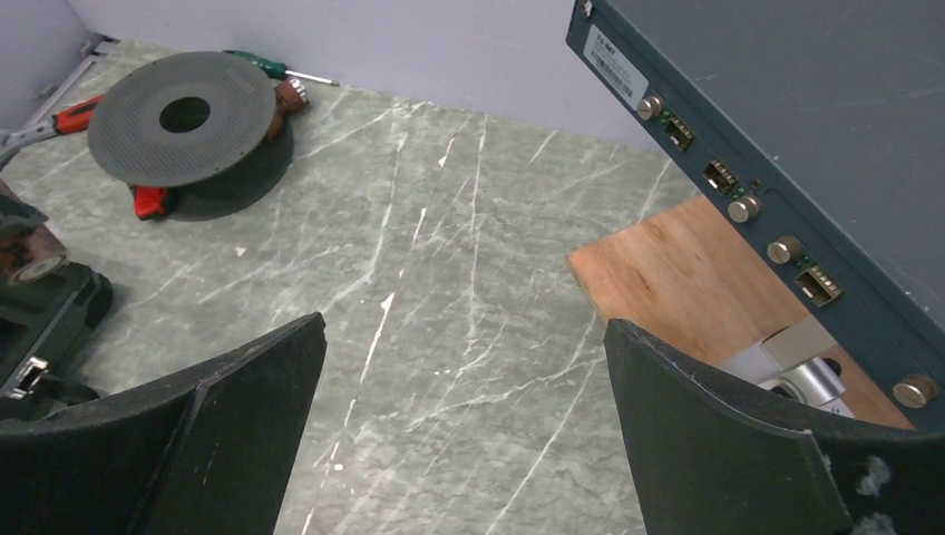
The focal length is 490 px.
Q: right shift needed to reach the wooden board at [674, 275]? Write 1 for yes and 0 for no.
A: 1
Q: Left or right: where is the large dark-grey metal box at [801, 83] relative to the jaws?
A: Right.
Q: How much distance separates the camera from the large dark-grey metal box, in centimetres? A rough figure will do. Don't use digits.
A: Twenty-two centimetres.
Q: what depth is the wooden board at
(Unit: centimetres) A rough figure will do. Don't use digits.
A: Fifty-two centimetres.
